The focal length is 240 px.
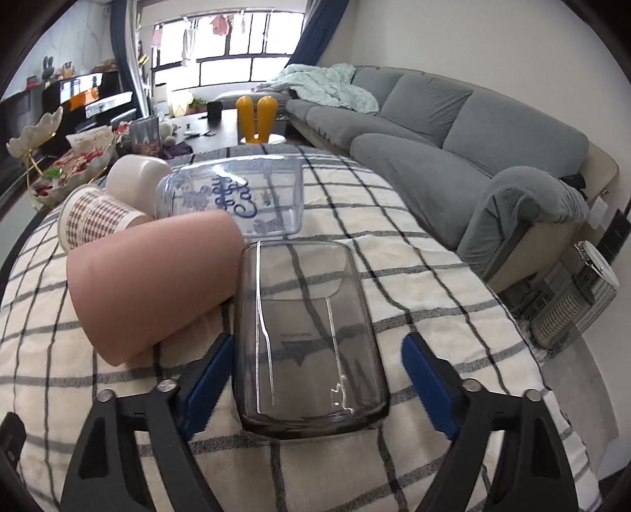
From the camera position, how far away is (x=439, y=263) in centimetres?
21.5

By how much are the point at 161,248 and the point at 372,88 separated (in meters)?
2.23

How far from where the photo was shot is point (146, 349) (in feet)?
0.40

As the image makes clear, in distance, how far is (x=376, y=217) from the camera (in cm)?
25.5

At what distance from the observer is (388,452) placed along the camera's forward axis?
0.10m

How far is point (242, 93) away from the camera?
178.9cm

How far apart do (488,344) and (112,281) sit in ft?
0.82

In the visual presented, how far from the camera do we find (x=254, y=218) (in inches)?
6.61

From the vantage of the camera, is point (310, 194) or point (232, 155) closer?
point (310, 194)

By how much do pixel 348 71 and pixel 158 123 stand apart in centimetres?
226.1

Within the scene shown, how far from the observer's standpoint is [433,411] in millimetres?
72

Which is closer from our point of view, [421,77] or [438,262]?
[438,262]

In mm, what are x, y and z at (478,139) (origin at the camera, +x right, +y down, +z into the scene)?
(790, -652, 875)

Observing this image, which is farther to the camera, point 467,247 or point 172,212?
point 467,247

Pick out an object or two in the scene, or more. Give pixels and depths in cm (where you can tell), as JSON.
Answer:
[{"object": "pink cup", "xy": [158, 280], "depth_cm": 10.0}, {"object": "grey sofa", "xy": [454, 130], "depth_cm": 102.4}, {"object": "heater", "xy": [576, 299]}, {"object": "smoky clear glass cup", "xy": [308, 339]}, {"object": "white cup", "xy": [134, 177], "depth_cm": 17.5}]

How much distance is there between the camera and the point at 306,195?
27.0 centimetres

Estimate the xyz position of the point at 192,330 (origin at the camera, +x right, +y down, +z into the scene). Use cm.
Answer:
(-8.2, 3.8, 13.8)

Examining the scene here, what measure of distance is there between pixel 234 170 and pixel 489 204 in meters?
0.48
